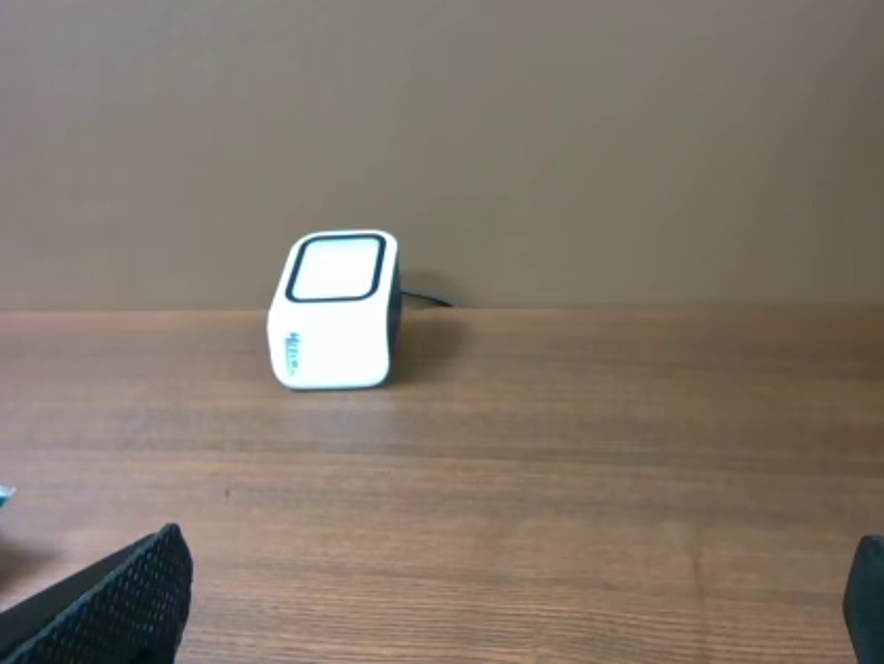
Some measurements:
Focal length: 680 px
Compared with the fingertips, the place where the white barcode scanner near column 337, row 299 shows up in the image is higher.
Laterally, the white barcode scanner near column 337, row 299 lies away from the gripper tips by 14.0 centimeters left.
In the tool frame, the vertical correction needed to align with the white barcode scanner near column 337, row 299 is 13.0 centimeters down.
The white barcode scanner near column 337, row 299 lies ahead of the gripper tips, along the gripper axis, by 40.1 centimeters.
